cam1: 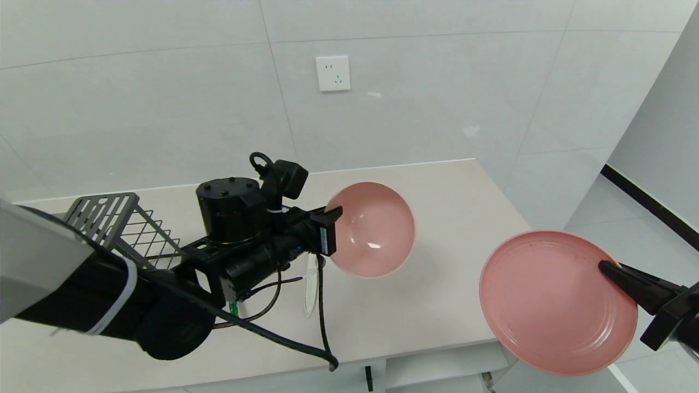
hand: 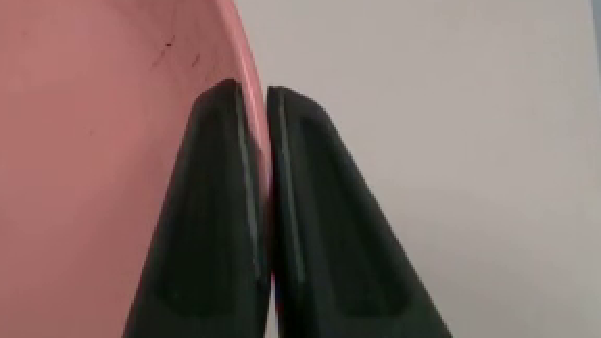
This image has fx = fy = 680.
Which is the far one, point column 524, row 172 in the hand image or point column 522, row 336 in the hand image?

point column 524, row 172 in the hand image

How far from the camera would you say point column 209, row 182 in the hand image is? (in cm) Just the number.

10.0

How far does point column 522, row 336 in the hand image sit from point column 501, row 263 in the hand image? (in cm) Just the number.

4.0

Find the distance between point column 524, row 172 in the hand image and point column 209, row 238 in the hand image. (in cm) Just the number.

35.6

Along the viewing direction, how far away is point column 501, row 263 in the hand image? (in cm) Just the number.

38.0

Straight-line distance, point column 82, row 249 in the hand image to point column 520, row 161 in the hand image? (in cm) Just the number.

32.4

